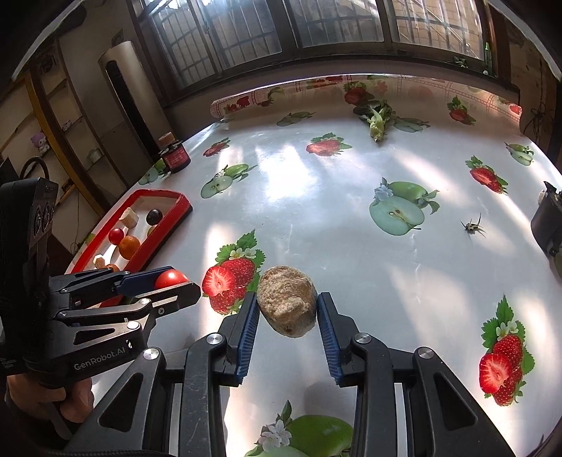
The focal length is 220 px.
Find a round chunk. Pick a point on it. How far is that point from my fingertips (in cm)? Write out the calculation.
Where the fingertips would meet: at (288, 301), depth ≈ 12.9 cm
Round chunk: at (287, 294), depth ≈ 11.1 cm
Forward = object depth − fingertip depth = 11.1 − 12.9 = -1.8 cm
Right of the fingertips ≈ 0.0 cm
Down from the fingertips ≈ -0.9 cm
Distance = √(forward² + right² + down²) = √((-1.8)² + 0.0² + (-0.9)²) = 2.0 cm
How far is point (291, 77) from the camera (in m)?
1.06
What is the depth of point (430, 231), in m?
0.18
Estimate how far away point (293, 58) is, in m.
1.01
